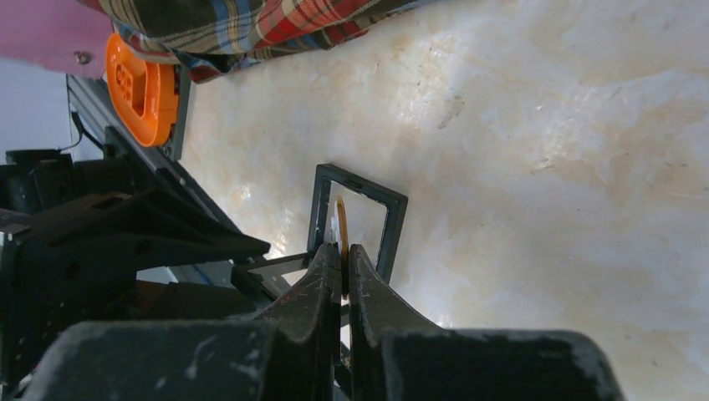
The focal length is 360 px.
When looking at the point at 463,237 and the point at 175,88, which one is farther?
the point at 175,88

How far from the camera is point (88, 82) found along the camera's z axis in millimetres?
565

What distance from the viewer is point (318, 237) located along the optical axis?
0.268m

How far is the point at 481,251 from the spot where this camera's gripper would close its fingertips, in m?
0.082

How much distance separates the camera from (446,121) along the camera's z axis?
18.8cm

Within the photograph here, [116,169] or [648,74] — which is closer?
[648,74]

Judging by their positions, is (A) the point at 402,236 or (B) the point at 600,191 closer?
(B) the point at 600,191

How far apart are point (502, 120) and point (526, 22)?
0.042 metres

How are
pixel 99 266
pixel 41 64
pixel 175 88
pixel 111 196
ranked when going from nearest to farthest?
pixel 99 266, pixel 111 196, pixel 175 88, pixel 41 64

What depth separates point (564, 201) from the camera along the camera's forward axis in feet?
0.522

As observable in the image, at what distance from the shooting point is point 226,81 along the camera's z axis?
314 mm

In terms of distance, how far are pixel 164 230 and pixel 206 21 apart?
0.118 m

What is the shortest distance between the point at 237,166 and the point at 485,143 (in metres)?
0.228

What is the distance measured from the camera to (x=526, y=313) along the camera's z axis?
7.10 inches

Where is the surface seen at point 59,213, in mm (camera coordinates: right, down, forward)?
(-140, 5, 169)

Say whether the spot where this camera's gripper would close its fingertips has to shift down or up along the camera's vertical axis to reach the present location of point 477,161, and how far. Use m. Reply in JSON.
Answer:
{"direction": "up", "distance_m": 0.041}

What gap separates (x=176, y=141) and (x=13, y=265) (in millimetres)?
272

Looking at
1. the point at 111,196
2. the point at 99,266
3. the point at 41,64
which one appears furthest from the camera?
the point at 41,64

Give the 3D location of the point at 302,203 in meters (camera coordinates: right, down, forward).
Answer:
(-0.041, 0.000, 0.279)

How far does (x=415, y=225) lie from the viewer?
21.4 centimetres

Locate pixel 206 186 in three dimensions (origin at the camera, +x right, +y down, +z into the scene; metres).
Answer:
(-0.154, -0.017, 0.376)

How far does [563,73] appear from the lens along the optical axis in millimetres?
150

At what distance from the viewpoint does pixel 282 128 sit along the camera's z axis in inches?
10.89

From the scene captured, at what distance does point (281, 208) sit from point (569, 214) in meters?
0.209

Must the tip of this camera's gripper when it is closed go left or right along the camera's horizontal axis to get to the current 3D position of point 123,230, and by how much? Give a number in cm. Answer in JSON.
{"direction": "left", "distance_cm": 11.2}

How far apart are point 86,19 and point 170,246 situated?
0.426 metres

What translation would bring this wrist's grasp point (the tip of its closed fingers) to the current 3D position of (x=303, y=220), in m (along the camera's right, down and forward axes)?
(-0.036, -0.006, 0.133)
